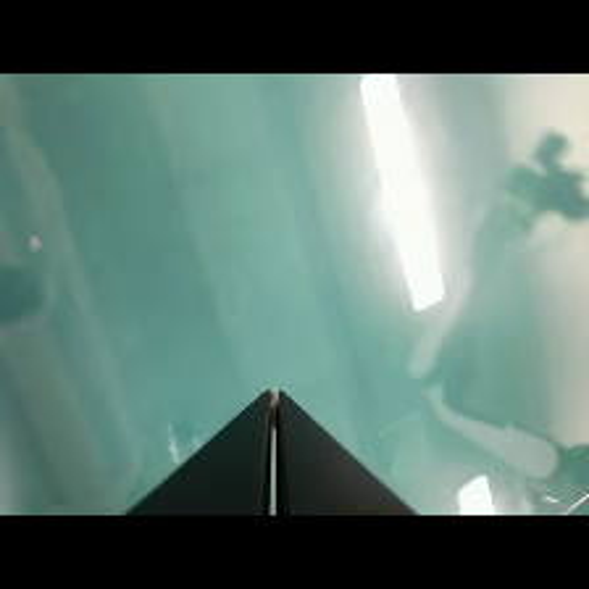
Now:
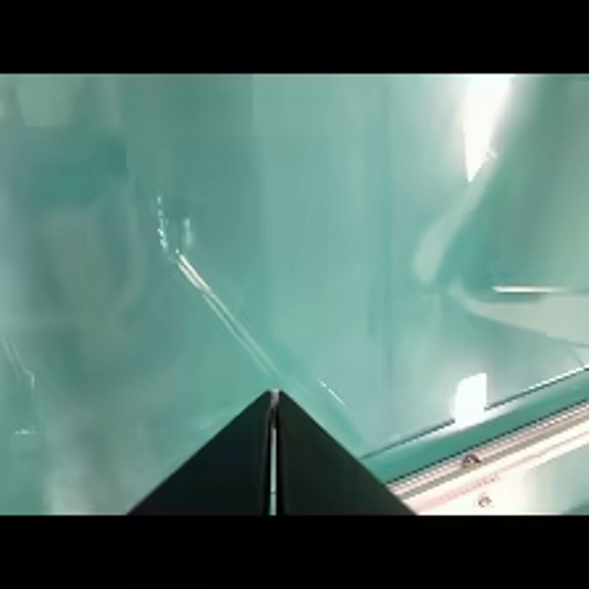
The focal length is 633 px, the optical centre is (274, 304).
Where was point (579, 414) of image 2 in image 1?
out of view
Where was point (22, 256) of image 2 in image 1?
out of view
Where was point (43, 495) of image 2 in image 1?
out of view
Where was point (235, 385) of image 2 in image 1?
out of view
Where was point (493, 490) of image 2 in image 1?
out of view
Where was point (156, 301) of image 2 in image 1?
out of view
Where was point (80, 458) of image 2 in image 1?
out of view
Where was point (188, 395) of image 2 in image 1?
out of view
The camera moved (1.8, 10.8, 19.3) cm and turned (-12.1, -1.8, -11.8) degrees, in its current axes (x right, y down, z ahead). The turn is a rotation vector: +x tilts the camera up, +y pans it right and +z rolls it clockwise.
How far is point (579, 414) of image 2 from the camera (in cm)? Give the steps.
In image 1: out of view, so can't triangulate
Depth ≈ 46.5 cm
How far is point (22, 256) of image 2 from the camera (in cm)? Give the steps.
In image 1: out of view, so can't triangulate
Depth ≈ 27.6 cm
